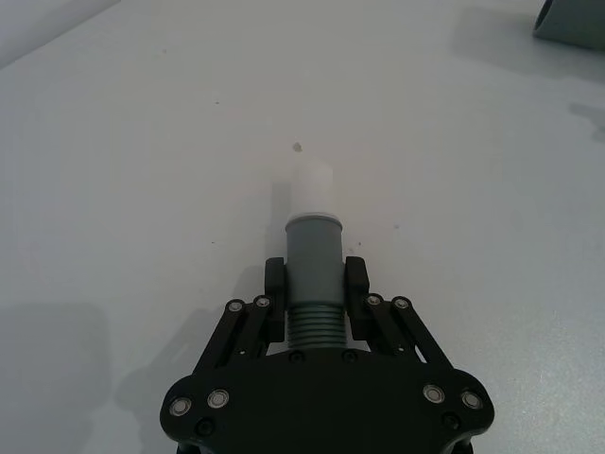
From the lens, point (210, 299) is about 17 cm away.
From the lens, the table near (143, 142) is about 20 cm away.
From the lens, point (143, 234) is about 18 cm away.
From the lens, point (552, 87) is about 23 cm away.
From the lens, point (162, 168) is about 19 cm away.
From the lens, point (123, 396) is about 15 cm away.
